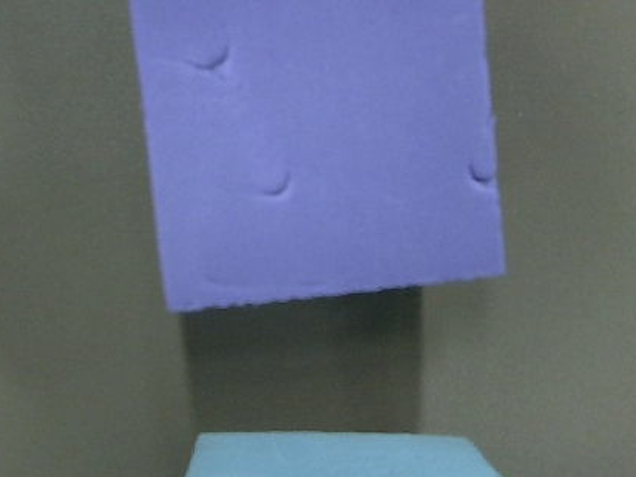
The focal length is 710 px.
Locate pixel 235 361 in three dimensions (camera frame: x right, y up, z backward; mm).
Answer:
(-22, -33, -192)

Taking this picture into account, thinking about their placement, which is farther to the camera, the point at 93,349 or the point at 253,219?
the point at 93,349

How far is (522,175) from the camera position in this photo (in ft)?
0.63

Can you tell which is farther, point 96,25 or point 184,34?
point 96,25

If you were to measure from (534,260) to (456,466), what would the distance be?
0.234ft

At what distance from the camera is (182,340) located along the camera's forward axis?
0.621 feet

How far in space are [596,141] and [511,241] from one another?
34 millimetres

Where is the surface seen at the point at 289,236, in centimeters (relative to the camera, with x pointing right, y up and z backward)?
(-0.5, 0.0, -12.5)

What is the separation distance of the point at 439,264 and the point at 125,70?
3.82 inches

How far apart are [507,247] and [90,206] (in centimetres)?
11.0

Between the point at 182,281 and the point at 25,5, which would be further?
the point at 25,5

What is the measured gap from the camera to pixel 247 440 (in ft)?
0.50

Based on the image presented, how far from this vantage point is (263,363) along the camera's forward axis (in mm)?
193

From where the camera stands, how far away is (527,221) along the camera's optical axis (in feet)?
0.63

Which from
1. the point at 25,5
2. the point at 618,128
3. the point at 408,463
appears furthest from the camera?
the point at 618,128

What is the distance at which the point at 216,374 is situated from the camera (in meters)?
0.19

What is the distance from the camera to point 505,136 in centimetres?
18.9

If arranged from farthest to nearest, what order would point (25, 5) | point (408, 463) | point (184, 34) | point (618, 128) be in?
point (618, 128), point (25, 5), point (408, 463), point (184, 34)

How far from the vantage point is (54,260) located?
18.2 centimetres

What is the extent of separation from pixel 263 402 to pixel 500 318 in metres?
0.07

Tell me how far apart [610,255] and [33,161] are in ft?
0.51

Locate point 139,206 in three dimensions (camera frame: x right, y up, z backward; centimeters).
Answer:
(-4.6, 0.8, -18.2)

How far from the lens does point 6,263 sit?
181 millimetres
